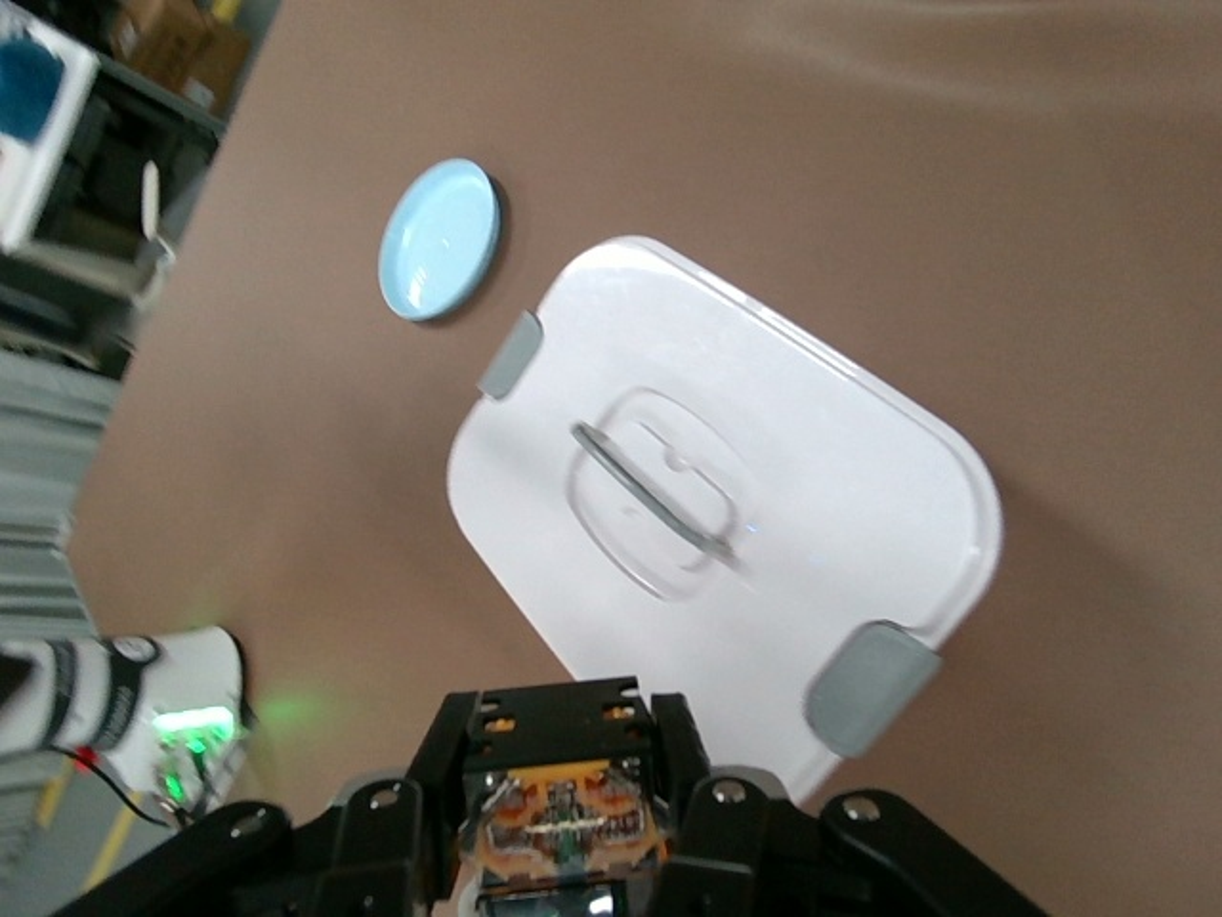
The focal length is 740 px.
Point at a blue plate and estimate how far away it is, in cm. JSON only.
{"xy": [440, 243], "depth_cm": 83.0}
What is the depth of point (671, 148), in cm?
67.5
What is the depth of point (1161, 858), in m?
0.39
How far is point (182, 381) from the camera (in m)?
1.17
